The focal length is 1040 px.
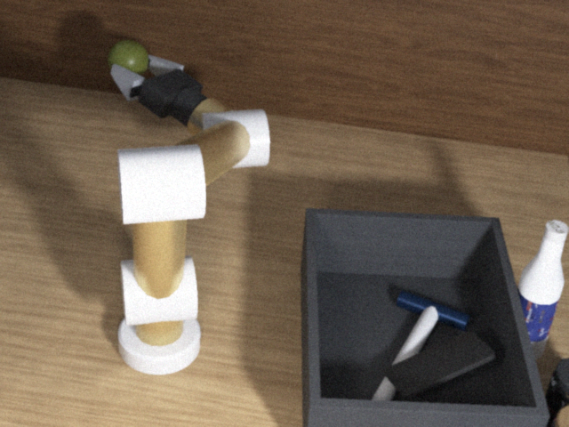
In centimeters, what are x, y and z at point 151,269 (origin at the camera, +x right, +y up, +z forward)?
(-17.3, -7.3, 135.7)

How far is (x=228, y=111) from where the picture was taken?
64.82 inches

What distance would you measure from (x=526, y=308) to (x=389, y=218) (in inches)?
9.89

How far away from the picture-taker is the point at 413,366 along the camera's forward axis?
1.461 meters

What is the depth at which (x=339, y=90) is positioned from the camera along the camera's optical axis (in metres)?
1.972

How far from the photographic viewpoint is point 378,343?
154.9cm

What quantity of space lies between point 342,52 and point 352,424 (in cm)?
83.0

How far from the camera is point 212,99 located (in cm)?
166.7

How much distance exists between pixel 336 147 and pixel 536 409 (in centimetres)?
77.7

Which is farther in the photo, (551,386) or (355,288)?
(355,288)

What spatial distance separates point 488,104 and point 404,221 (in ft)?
1.454

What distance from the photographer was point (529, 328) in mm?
1504

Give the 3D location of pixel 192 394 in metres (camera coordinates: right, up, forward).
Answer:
(-0.128, -0.252, 1.453)

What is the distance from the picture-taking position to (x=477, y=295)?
1.646 meters

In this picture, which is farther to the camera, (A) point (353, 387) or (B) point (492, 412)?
(A) point (353, 387)

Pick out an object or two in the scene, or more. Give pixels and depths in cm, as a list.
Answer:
- hammer (420, 331): 153.9 cm

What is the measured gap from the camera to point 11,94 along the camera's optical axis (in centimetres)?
203.1

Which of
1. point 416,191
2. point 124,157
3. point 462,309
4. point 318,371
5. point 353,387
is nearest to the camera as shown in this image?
point 124,157
